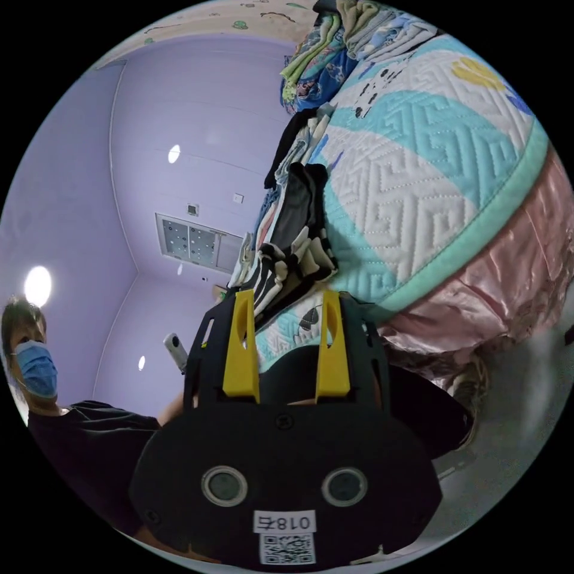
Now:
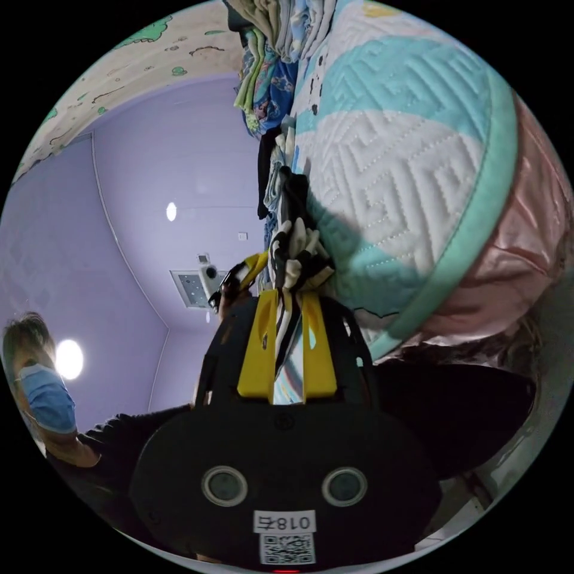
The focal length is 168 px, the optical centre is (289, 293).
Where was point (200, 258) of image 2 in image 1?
[189, 208]
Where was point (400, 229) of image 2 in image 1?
[395, 244]
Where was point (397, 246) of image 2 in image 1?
[388, 255]
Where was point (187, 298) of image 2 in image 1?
[165, 245]
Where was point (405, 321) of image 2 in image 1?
[377, 312]
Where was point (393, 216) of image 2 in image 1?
[393, 232]
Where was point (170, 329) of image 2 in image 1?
[139, 274]
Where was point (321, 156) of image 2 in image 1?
[353, 162]
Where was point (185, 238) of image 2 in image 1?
[180, 184]
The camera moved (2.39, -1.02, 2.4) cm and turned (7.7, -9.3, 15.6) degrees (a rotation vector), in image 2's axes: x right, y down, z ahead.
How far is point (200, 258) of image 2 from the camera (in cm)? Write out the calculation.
Same point in image 1: (189, 208)
Lens distortion: too large to triangulate
Depth ≈ 211.9 cm
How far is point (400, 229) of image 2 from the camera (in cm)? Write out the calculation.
Same point in image 1: (395, 244)
Lens distortion: too large to triangulate
Depth ≈ 8.1 cm
